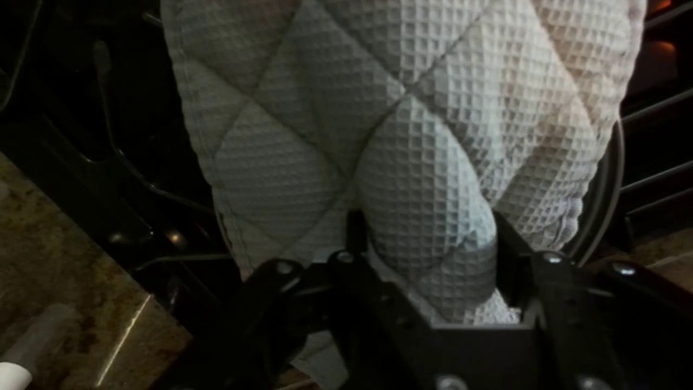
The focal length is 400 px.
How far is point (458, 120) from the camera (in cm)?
12.7
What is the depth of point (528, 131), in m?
0.14
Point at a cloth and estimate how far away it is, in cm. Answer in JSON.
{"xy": [419, 111], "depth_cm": 12.5}
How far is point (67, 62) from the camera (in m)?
0.24
